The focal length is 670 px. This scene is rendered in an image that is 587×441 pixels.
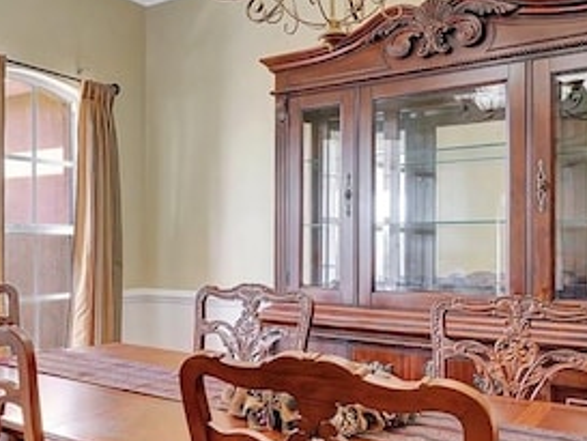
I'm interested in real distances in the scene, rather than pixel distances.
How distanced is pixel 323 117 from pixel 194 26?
127 centimetres

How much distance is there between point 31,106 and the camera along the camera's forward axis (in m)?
3.47

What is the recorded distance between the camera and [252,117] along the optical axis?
3.88m

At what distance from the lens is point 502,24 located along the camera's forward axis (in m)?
2.87

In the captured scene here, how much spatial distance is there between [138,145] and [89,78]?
1.89 ft

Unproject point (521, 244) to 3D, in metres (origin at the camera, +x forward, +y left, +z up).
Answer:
(2.80, -0.85, -0.10)

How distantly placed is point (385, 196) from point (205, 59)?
5.06ft

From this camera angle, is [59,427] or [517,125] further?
[517,125]

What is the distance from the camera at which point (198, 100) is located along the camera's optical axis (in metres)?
4.04

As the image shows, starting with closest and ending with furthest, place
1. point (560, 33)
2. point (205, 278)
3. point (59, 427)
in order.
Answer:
1. point (59, 427)
2. point (560, 33)
3. point (205, 278)

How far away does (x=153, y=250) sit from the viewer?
417cm

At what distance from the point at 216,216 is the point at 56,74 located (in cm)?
120

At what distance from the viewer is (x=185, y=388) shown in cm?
108

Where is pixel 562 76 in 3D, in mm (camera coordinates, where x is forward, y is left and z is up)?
(2802, -968, 526)

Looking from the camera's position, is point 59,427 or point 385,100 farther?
point 385,100

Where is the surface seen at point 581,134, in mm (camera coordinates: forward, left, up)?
(2802, -1042, 309)

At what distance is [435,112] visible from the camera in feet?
10.1

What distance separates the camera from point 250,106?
388cm

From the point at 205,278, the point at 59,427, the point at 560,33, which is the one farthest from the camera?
the point at 205,278

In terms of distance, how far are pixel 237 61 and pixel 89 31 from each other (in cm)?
87

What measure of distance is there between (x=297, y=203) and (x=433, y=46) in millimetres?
874

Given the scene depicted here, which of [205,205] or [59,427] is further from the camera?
[205,205]

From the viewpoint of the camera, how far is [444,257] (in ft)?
9.97
